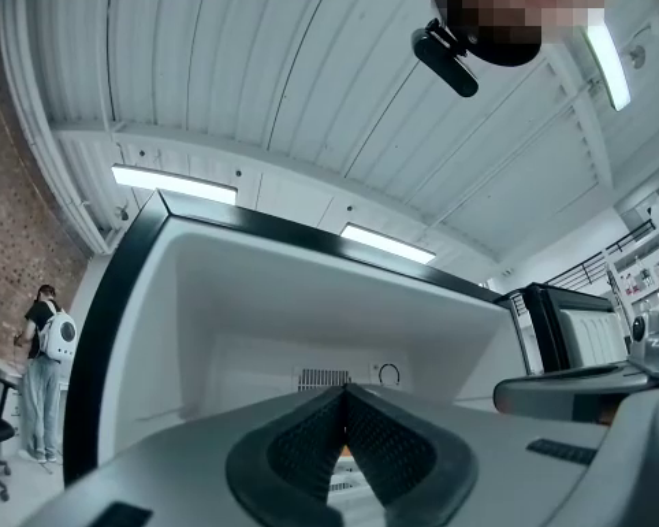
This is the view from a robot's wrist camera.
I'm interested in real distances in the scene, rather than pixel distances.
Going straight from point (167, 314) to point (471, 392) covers 35.9 centimetres.
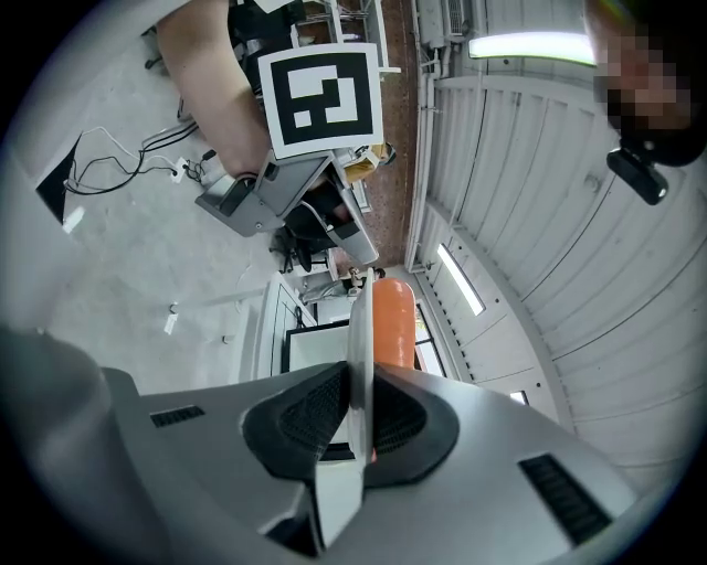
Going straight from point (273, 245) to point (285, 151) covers 260.9 centimetres.
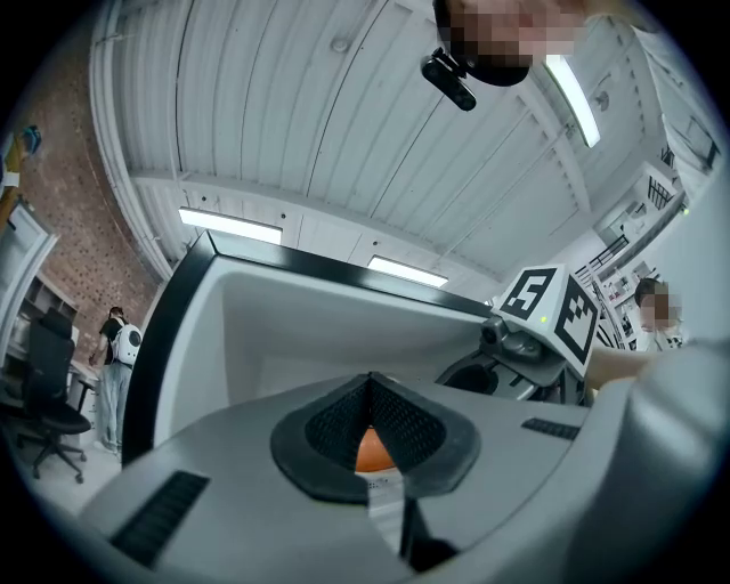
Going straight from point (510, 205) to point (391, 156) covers 159.0 centimetres.
